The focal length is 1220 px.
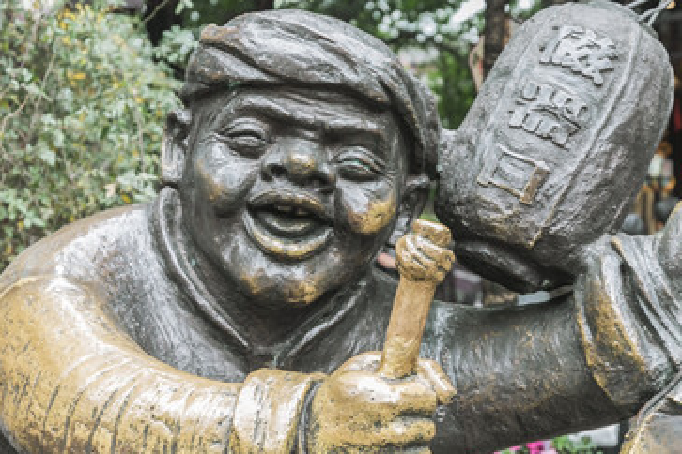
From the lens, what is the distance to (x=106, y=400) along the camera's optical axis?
154cm

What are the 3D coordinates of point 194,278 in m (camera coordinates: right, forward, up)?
(-0.23, 1.96, -0.08)

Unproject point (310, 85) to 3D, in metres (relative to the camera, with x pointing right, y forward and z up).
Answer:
(-0.04, 1.83, 0.21)

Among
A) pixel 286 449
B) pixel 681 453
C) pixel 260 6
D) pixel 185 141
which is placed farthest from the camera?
pixel 260 6

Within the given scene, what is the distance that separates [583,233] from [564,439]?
2.24 m

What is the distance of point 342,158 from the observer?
1.85 metres

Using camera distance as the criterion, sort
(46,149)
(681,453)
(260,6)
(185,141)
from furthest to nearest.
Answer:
(260,6), (46,149), (185,141), (681,453)

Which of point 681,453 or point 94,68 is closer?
point 681,453

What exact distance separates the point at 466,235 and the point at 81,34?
3.40m

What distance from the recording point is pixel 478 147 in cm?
188

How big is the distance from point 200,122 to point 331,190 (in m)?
0.25

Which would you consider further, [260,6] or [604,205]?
[260,6]

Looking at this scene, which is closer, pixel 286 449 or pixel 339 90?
pixel 286 449

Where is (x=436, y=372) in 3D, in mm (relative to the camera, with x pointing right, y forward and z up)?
(117, 1480, -178)

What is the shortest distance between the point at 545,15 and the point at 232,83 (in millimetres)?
519

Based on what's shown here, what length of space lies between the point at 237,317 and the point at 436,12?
10.4m

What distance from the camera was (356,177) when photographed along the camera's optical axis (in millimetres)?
1864

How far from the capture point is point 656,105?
1911 millimetres

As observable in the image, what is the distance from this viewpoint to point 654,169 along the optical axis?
14.4 m

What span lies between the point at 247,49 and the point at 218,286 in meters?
0.38

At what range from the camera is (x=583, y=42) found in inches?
74.4

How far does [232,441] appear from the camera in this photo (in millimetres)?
1437

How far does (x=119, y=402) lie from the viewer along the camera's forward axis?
1.52 m
